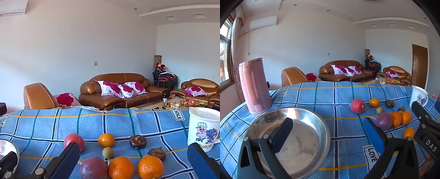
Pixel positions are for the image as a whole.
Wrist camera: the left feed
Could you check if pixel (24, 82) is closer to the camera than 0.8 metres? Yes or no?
No.
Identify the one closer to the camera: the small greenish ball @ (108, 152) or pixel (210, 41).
small greenish ball @ (108, 152)
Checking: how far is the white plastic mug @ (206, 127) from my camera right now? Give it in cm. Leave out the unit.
21.8
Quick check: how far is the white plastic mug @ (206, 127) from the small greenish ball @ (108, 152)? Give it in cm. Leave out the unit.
22.5
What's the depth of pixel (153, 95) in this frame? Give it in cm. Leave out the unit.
286.8
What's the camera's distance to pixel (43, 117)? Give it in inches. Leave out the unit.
14.7
